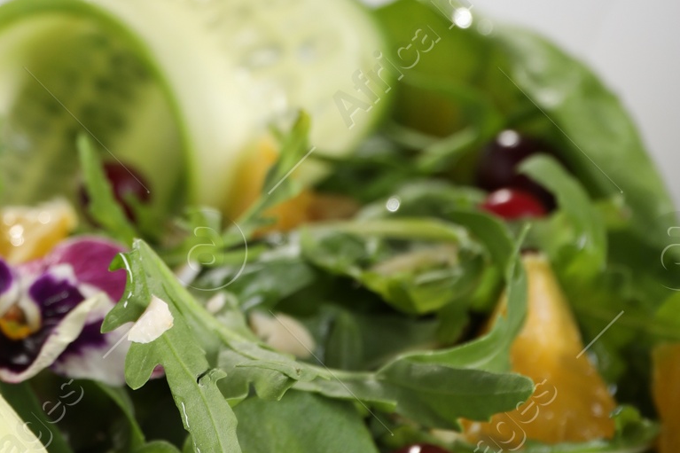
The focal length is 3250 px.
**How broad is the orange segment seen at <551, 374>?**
1.8 centimeters

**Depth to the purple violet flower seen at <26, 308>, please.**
37.2 centimeters

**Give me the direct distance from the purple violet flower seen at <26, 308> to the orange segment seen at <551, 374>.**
6.7 centimeters

